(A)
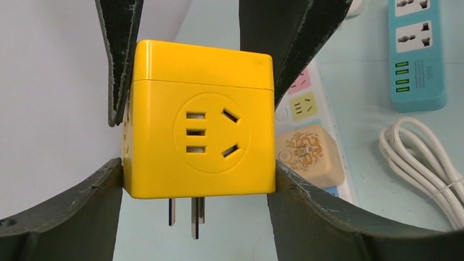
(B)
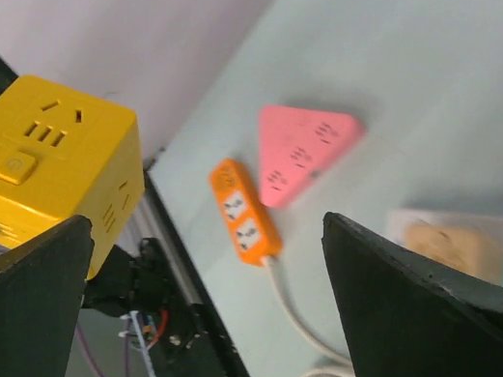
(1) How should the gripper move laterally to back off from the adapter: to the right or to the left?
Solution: Right
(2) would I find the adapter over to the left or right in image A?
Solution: Right
